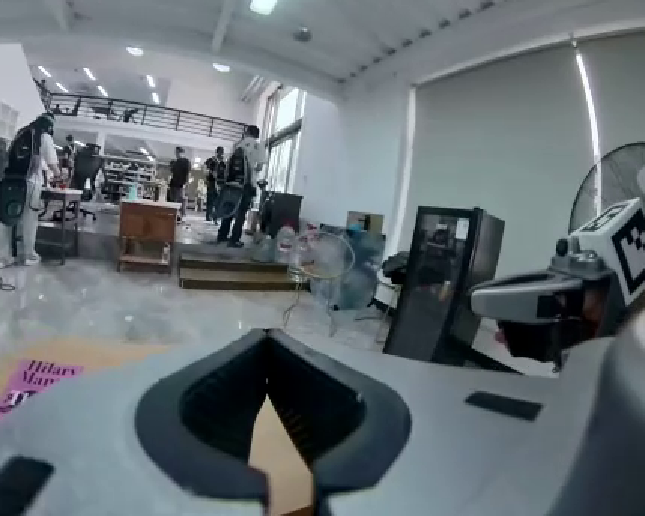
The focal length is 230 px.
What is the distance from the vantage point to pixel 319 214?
3.56 metres

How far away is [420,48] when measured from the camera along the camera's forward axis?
1.81 m

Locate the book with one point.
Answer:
(32, 382)

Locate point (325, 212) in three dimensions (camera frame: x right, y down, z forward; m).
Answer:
(0.058, -0.678, 3.428)

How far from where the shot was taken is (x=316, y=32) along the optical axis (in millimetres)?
1777

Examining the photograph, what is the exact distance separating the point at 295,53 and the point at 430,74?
1.66 meters

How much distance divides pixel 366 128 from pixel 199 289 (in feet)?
9.13

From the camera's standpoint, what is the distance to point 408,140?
2.36 m

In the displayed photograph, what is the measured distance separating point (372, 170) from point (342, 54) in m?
1.52

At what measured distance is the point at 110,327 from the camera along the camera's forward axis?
3.439 feet

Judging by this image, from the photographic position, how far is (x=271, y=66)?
2234 mm

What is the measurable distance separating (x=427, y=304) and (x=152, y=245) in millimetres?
2622

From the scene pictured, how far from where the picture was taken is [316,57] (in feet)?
7.45

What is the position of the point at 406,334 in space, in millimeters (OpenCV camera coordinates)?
(528, 478, 1430)

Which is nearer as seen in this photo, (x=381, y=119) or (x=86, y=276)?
(x=86, y=276)

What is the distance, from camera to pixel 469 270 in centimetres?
113.1

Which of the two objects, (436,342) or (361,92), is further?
(361,92)

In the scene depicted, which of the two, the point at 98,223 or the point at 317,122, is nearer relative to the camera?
the point at 98,223
